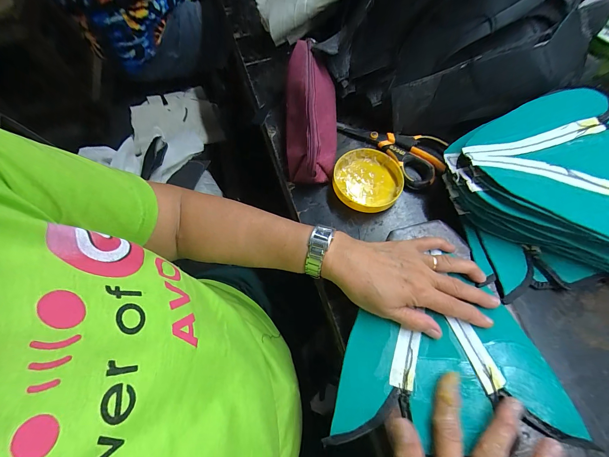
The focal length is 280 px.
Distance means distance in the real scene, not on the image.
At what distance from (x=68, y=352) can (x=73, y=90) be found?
1.699 meters

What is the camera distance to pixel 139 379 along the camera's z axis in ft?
0.576

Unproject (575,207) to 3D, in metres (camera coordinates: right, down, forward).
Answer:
(0.284, -0.022, 0.293)

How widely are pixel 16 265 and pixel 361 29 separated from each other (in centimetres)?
41.5

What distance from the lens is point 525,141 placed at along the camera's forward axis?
315mm

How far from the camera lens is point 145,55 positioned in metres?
0.752

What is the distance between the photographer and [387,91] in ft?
1.248

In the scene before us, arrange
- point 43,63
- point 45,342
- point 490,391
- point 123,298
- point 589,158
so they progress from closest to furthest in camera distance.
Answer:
point 45,342
point 123,298
point 490,391
point 589,158
point 43,63

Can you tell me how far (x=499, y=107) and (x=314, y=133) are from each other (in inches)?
9.44

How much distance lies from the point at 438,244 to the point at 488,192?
3.00 inches

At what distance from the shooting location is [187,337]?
0.211m

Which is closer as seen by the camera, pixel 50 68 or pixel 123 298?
pixel 123 298

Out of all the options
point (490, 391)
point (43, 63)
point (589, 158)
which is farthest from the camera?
point (43, 63)

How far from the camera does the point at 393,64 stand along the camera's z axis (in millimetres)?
357

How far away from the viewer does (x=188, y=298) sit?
0.235 m

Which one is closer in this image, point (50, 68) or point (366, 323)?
point (366, 323)

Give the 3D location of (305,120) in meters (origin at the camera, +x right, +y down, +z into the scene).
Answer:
(0.001, -0.141, 0.365)

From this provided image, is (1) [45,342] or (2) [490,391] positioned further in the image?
(2) [490,391]

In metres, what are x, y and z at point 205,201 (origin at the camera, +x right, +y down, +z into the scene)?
(-0.117, -0.031, 0.330)

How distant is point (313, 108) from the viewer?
355 millimetres

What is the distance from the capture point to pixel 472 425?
0.257 meters

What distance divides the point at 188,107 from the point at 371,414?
85.2 centimetres

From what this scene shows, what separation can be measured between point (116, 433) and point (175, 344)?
0.184 feet
